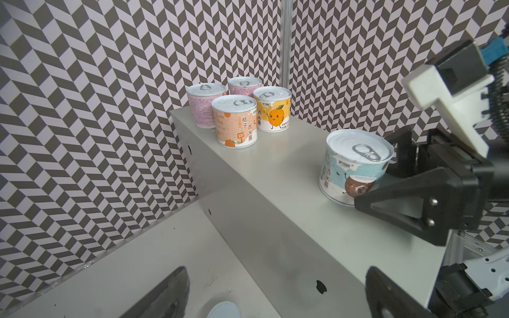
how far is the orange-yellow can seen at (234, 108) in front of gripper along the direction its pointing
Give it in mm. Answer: About 240 mm.
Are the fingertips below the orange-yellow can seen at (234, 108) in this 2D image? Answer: Yep.
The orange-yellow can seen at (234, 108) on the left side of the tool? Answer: Yep.
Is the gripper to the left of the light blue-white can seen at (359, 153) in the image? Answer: Yep.
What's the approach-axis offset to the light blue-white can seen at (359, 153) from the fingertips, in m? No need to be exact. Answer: About 0.12 m.
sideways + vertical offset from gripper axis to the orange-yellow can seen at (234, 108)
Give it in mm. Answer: Left 60 mm, up 48 mm.
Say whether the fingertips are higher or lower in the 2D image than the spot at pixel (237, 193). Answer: Lower.
